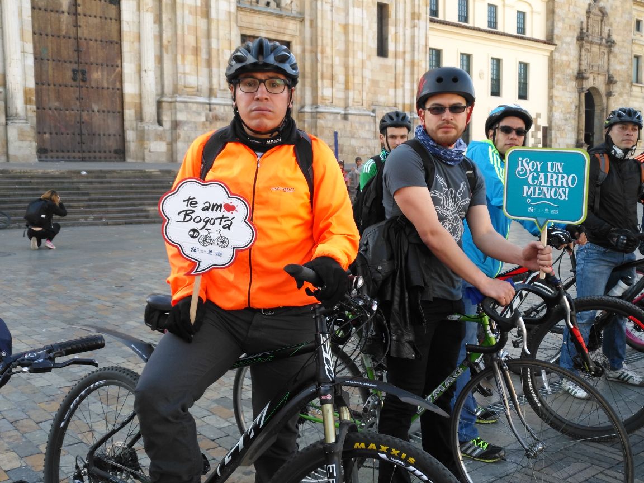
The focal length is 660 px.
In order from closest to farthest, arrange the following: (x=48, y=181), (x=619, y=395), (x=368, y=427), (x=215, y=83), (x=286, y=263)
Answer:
(x=286, y=263), (x=368, y=427), (x=619, y=395), (x=48, y=181), (x=215, y=83)

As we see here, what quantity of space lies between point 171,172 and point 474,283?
19172 mm

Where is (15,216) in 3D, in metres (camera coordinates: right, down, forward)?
(-7.43, -0.62, 16.03)

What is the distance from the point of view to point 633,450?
12.8 feet

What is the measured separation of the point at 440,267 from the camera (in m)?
3.15

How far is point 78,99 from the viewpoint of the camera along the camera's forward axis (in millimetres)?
23344

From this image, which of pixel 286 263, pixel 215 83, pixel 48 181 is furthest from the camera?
pixel 215 83

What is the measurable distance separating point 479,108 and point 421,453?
3803 centimetres

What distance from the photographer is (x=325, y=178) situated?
8.57ft

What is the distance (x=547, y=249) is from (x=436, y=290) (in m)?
0.53

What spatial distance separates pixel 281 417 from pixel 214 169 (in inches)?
38.2

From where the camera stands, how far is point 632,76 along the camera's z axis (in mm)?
47969

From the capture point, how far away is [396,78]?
103 ft

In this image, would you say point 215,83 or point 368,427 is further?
point 215,83

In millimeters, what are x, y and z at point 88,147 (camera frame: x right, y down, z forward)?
(-8368, -3377, 23734)

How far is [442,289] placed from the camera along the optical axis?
10.3 ft

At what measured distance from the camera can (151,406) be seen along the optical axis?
2314 millimetres

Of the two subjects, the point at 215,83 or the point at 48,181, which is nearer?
the point at 48,181

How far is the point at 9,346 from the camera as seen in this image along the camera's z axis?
270cm

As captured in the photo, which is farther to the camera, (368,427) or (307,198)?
(368,427)

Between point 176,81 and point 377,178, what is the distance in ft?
74.4

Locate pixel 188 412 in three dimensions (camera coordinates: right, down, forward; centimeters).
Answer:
(-48, 62, 239)

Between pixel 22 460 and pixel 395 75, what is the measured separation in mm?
29567
